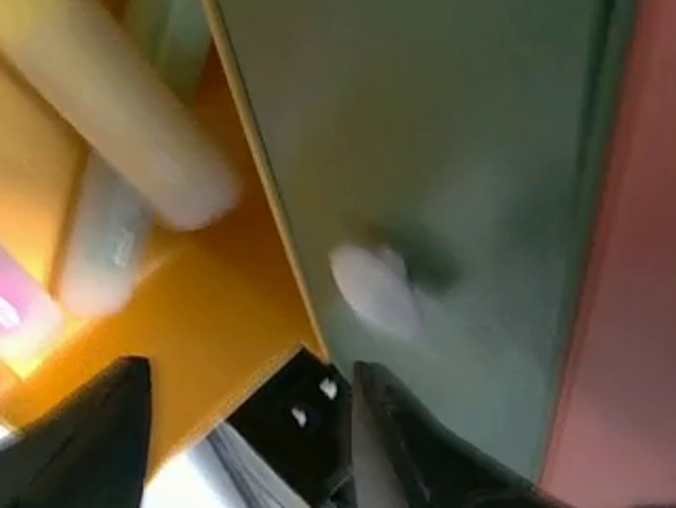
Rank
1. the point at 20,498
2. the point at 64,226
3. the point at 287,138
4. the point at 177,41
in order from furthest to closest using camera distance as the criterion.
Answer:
the point at 64,226 → the point at 177,41 → the point at 287,138 → the point at 20,498

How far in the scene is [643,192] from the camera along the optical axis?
8.9 centimetres

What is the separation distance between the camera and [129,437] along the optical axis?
122mm

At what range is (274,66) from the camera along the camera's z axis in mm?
134

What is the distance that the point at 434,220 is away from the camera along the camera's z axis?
0.128 meters

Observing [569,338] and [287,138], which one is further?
[287,138]

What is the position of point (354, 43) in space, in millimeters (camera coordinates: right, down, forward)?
(2, -28, 112)

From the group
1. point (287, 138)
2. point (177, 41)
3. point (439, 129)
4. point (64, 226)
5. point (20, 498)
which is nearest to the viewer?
point (20, 498)

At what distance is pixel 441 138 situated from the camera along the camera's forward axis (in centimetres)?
11.1

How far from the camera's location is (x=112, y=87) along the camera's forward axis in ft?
0.630

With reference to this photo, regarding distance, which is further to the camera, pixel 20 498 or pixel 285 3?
pixel 285 3

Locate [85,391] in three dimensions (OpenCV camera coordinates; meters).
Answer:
(-0.038, 0.021, 0.122)

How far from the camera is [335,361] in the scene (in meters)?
0.236

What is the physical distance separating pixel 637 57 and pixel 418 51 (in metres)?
0.031

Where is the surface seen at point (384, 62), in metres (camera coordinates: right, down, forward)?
(0.006, -0.025, 0.109)

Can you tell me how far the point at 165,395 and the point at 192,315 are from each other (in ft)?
0.090

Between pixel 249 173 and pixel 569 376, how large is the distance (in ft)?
0.510

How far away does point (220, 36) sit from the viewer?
0.141m

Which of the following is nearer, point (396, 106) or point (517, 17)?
point (517, 17)

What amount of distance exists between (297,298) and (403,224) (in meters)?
0.123

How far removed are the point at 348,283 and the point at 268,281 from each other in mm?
107

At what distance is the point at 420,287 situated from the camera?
15.0 cm

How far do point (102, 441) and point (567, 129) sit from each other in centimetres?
6.7
